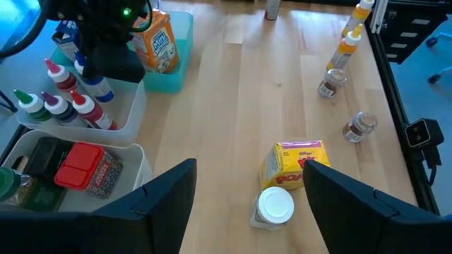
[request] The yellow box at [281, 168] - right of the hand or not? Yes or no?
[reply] Yes
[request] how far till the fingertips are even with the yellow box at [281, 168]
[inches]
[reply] The yellow box at [281, 168]: 6.4 inches.
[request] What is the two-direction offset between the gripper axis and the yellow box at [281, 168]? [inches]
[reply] Aligning the claw with the yellow box at [281, 168] in the gripper's frame takes 2.3 inches to the right and 3.6 inches down.
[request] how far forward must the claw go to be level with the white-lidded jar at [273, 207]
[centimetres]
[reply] Roughly 13.7 centimetres ahead of the tips.
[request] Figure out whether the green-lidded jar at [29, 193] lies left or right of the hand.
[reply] I'd say left.
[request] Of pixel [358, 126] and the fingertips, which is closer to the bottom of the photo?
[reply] The fingertips are closer to the bottom edge than pixel [358, 126].
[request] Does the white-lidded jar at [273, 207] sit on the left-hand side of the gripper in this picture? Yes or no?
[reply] No
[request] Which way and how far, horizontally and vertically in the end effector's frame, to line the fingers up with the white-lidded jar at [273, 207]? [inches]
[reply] You'd move 1.8 inches to the right and 5.2 inches down.
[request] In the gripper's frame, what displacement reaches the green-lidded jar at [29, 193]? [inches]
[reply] The fingertips will meet the green-lidded jar at [29, 193] after a gripper-frame move of 11.1 inches to the left, 5.2 inches down and 6.4 inches forward.
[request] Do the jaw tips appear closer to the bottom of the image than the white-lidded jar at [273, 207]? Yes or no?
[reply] No.
